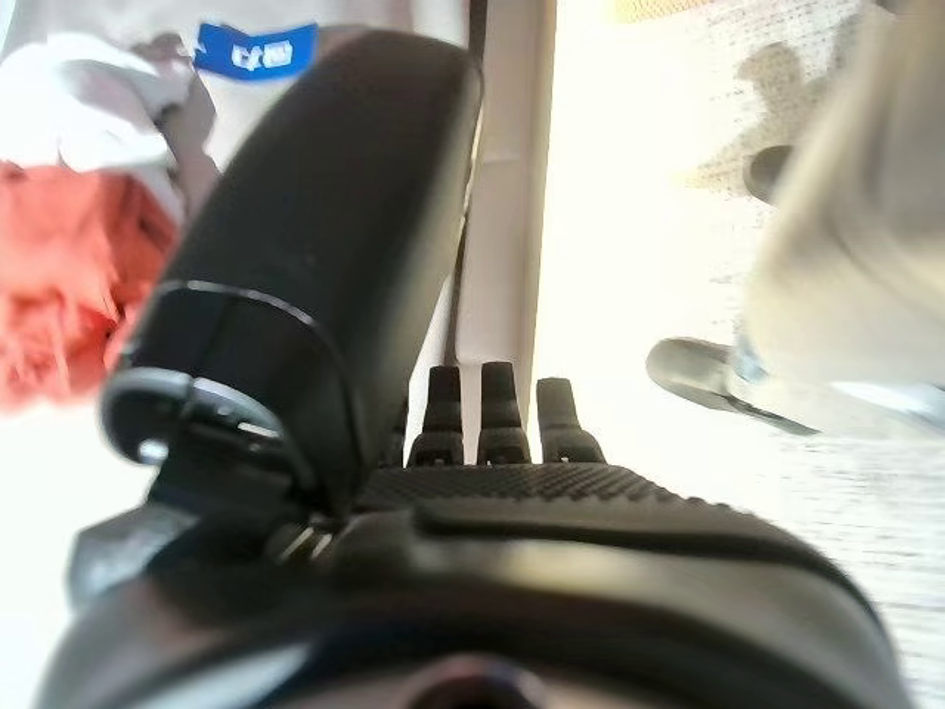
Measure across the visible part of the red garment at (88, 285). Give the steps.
Actual size ≈ 16.0 cm
Edges: (88, 173), (88, 392)
Size in pixels = 392 - 173 = 219 px
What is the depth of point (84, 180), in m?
0.299
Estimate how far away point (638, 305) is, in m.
0.638
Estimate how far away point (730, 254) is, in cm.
59.4
